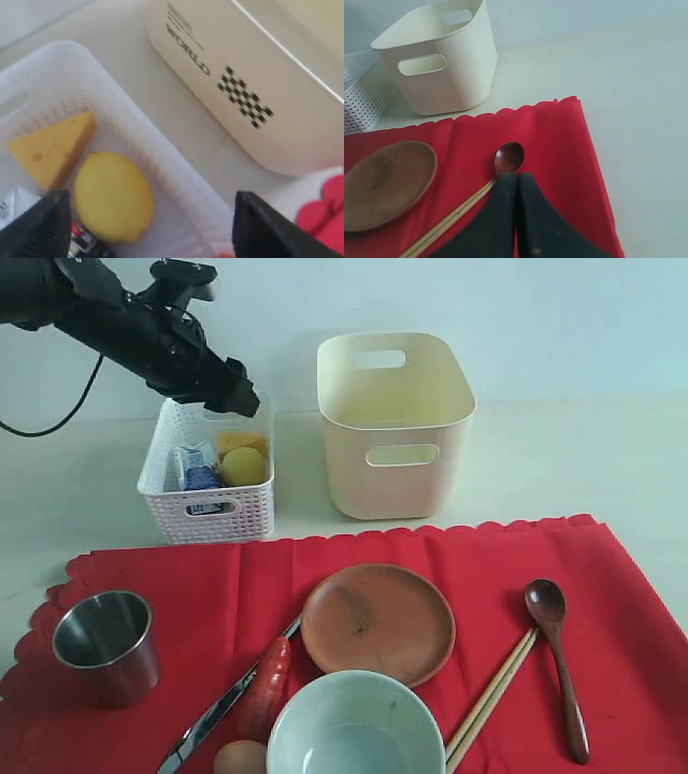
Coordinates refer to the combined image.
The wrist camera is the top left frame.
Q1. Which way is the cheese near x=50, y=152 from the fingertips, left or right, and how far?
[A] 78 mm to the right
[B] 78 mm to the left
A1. B

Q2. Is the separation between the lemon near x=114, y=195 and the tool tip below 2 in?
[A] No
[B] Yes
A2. A

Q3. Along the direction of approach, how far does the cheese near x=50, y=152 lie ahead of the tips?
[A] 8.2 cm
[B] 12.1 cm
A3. B

